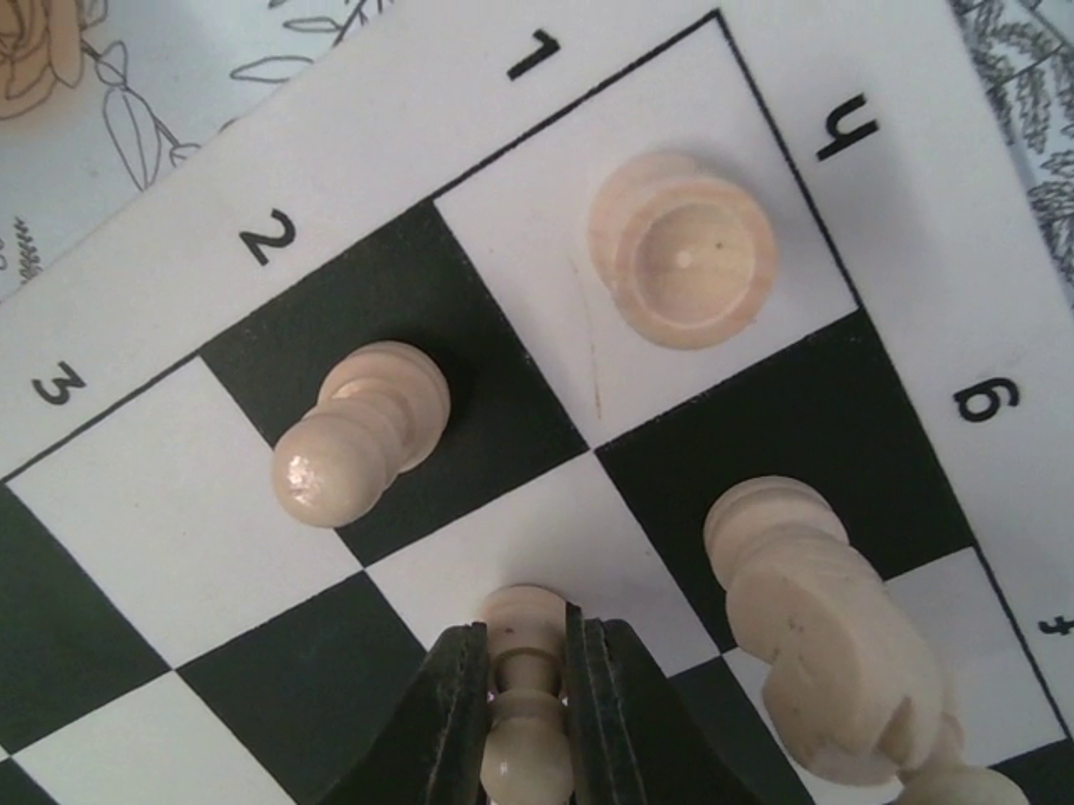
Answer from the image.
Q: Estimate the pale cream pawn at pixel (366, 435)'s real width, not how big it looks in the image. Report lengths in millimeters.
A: Around 12 millimeters across.
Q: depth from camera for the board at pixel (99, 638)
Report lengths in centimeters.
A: I'd say 11.0 centimeters.
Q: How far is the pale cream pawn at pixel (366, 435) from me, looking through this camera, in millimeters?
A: Roughly 71 millimeters.
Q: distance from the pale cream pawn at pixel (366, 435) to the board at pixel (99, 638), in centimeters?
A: The distance is about 7.1 centimeters.
